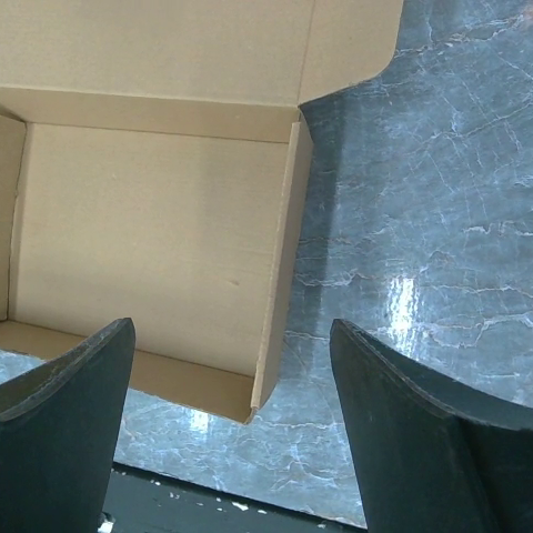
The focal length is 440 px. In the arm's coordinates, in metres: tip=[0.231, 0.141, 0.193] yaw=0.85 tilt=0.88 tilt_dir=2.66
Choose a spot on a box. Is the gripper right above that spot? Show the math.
Box: pixel (131, 166)
Where the gripper would land: (303, 290)
Error right in the image ≈ -0.137 m
Error up in the image ≈ 0.102 m
Image right, in the arm's axes = (cos(yaw), sin(yaw)) = (cos(0.85), sin(0.85)) = (0.660, 0.751)
Image up, in the arm's axes = (-sin(yaw), cos(yaw)) = (-0.751, 0.660)
Move = error right * image right + error up * image up = -0.137 * (0.660, 0.751) + 0.102 * (-0.751, 0.660) = (-0.167, -0.036) m
Goal = tip + move = (0.231, 0.141) + (-0.167, -0.036) = (0.064, 0.105) m
Distance to move = sqrt((-0.167)^2 + (-0.036)^2) = 0.171 m
Lined up (within 0.02 m)? 0.171 >= 0.02, so no
